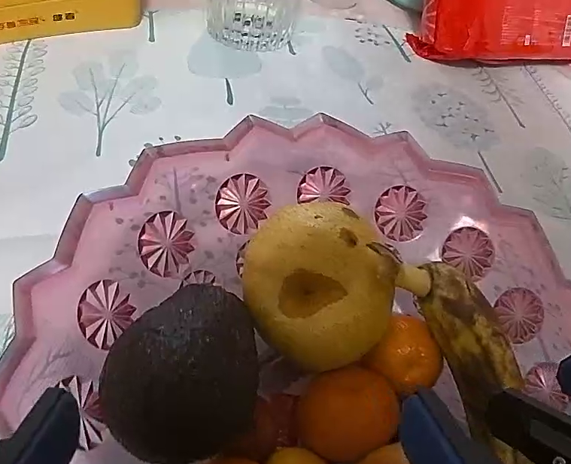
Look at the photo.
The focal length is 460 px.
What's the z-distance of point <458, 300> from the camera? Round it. I'd say 19 cm.
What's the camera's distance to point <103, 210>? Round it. About 18 cm.
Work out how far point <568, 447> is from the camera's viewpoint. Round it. 11 cm.
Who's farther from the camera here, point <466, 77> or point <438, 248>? My answer is point <466, 77>.
